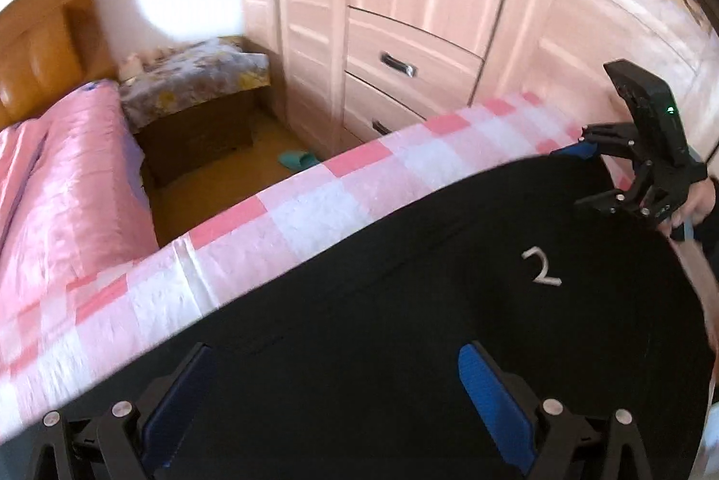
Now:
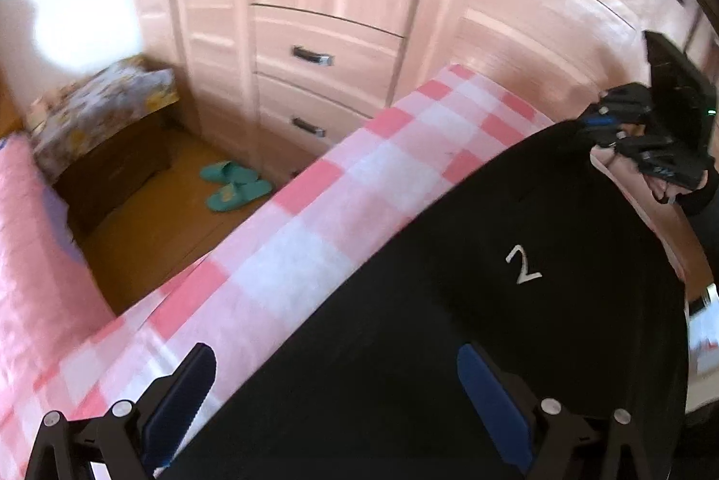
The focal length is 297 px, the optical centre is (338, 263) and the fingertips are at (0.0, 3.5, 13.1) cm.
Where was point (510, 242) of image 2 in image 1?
[530, 243]
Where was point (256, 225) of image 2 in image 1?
[302, 179]
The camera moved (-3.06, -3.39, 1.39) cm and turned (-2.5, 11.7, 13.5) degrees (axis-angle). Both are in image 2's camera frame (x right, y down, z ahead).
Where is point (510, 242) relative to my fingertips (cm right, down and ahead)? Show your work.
In image 1: (530, 243)
Lens distortion: too large to triangulate
Depth by eye ≈ 19.0 cm
Right of the camera ≈ 12.5 cm
Down from the camera ≈ -1.5 cm
Offset = (right, down, depth) - fingertips = (12.5, -1.5, 19.0) - (0.0, 3.5, 13.1) = (12.5, -5.0, 5.9) cm
Is that point where the fingertips would close? no
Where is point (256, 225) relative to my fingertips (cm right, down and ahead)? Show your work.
In image 1: (302, 179)
Lens distortion: small
Corrected for the turn = (302, 179) rotated by (2.5, -11.7, -13.5) degrees = (216, 179)
Disparity in y = 179 - 225 = -46 px
Pixels from centre = 179 - 263 = -84 px
Depth = (focal length × move down - pixels from centre × move ahead) / disparity = (297 × (-3.39) - (-84) × 1.39) / (-46) = (-1006.83 - (-116.76)) / (-46) = -890.07 / (-46) = 19.3 cm
Right of the camera ≈ -5.5 cm
Down from the camera ≈ -2.6 cm
Offset = (right, down, depth) - fingertips = (-5.5, -2.6, 19.3) - (0.0, 3.5, 13.1) = (-5.5, -6.1, 6.2) cm
Is that point where the fingertips would close? no
